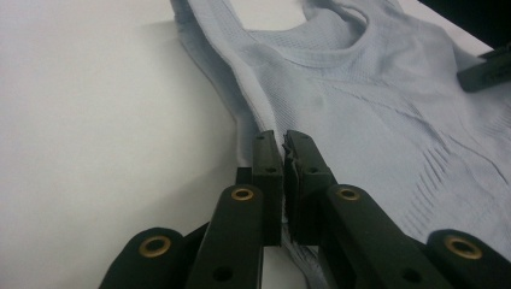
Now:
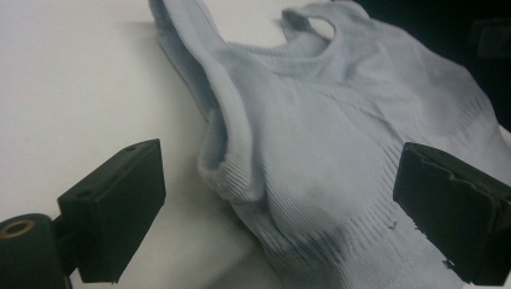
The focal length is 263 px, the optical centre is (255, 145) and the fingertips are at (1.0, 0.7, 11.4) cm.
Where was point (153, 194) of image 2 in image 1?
[235, 160]
